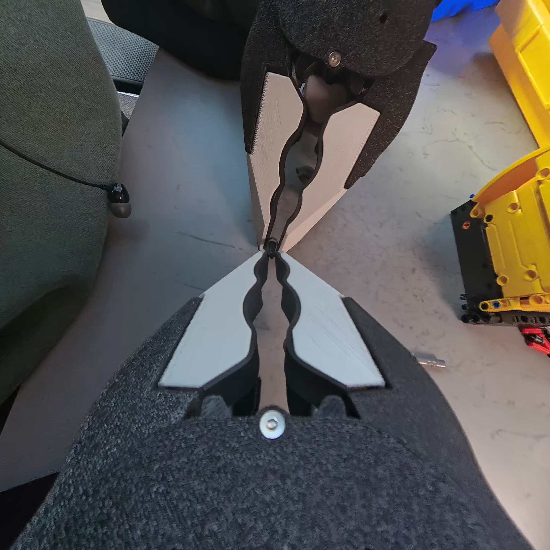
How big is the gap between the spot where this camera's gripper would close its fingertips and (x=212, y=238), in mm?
56

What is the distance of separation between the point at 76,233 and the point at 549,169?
0.279 metres

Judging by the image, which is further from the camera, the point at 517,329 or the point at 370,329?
the point at 517,329

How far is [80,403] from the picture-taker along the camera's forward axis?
138 millimetres

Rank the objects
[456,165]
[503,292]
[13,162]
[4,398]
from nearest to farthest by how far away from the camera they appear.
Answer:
[13,162]
[4,398]
[503,292]
[456,165]

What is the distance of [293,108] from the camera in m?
0.127

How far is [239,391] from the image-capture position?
0.237 feet

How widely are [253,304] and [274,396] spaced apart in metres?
0.087

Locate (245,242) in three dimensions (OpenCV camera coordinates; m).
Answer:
(-0.023, -0.026, 0.181)

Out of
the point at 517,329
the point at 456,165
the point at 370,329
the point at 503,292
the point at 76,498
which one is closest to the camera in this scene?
the point at 76,498

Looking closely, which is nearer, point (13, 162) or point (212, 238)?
point (13, 162)

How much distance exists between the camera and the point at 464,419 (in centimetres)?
17.0

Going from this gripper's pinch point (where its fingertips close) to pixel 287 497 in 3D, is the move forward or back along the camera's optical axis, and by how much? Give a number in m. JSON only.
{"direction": "back", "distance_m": 0.111}

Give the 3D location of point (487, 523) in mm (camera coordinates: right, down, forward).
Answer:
(38, 45, 41)

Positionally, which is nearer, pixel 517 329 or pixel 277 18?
pixel 277 18

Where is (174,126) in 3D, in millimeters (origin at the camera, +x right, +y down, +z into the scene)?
(-86, -128, 199)

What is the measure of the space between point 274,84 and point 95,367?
196 millimetres

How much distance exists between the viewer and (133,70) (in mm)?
282

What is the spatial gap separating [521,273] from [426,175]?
123 mm

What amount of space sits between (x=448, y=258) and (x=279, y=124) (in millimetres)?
183

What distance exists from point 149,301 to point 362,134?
0.552 ft

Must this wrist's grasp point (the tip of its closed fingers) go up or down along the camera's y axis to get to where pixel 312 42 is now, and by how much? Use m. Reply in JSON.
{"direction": "up", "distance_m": 0.098}

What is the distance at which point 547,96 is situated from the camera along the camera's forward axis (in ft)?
0.765

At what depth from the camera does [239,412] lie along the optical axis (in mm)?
149

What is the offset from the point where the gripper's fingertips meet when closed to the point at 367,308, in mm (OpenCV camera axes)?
(72, 41, 29)

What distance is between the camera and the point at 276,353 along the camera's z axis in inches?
6.40

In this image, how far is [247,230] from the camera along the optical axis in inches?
7.24
